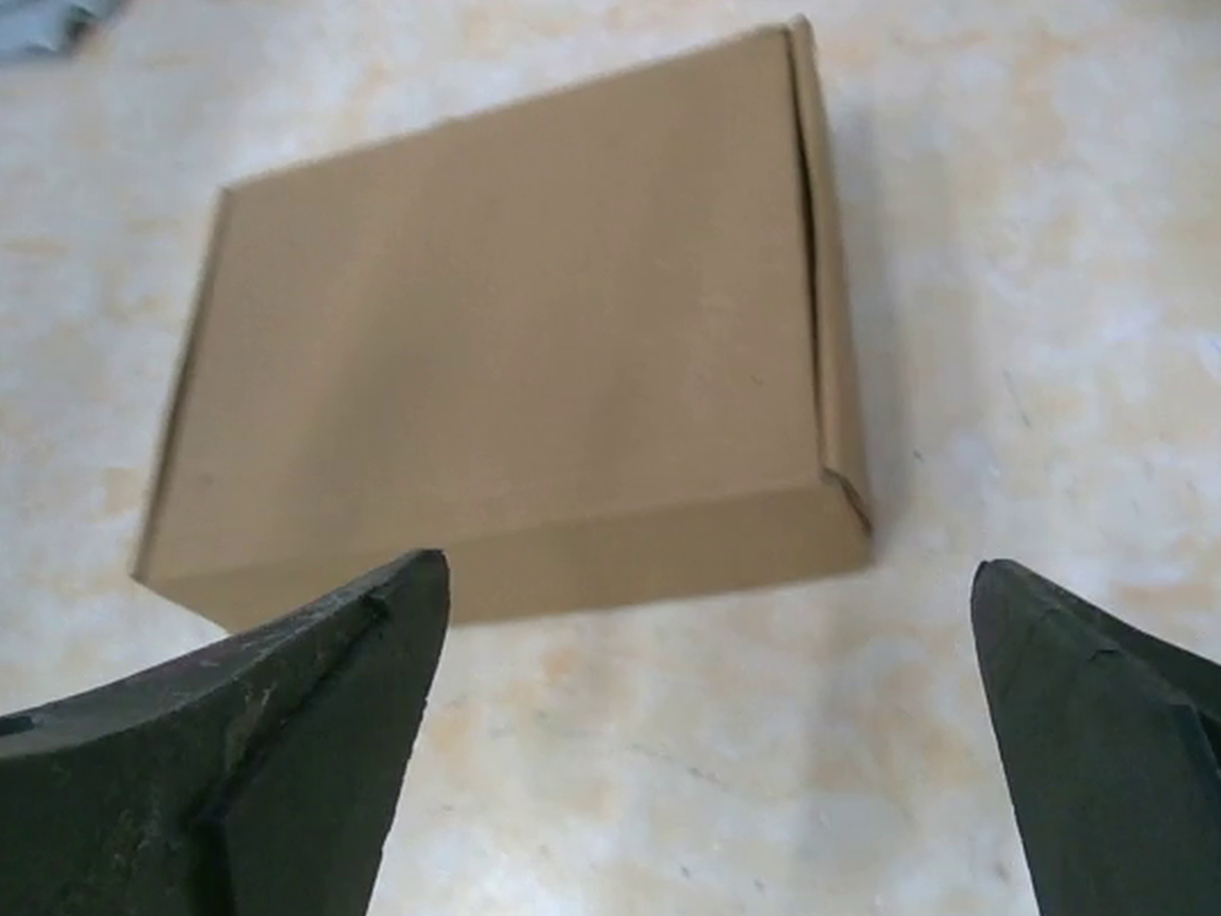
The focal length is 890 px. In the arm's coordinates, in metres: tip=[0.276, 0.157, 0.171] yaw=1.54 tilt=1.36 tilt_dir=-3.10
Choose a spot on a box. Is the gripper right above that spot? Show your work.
Box: pixel (533, 339)
Spot straight below the gripper: (862, 742)
Gap right in the picture ≈ -0.088 m
Gap up in the picture ≈ 0.121 m
Picture right, in the arm's axes = (cos(yaw), sin(yaw)) = (cos(1.54), sin(1.54)) = (0.031, 1.000)
Picture up, in the arm's axes = (-sin(yaw), cos(yaw)) = (-1.000, 0.031)
Move = gap right × picture right + gap up × picture up = -0.088 × (0.031, 1.000) + 0.121 × (-1.000, 0.031) = (-0.124, -0.084) m
Goal = tip + move = (0.276, 0.157) + (-0.124, -0.084) = (0.152, 0.073) m
Distance to move = √((-0.124)² + (-0.084)²) = 0.150 m
Lined up (within 0.02 m)? 0.150 ≥ 0.02, so no
